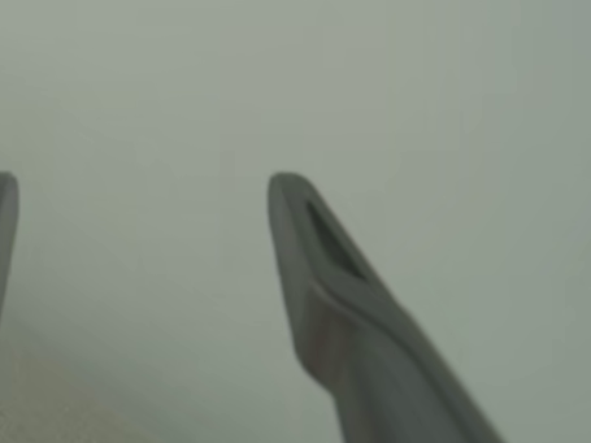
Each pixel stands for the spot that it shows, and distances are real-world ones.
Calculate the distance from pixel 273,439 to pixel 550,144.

0.348m

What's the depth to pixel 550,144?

0.520m

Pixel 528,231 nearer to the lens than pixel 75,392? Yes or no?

No

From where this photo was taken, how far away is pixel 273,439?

0.624m

